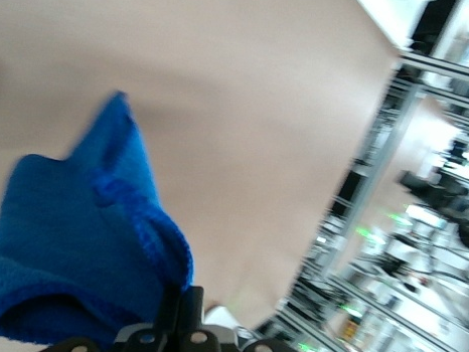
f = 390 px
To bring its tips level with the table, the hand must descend 362 mm.
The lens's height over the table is 430 mm.
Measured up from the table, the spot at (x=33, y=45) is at 0 mm.
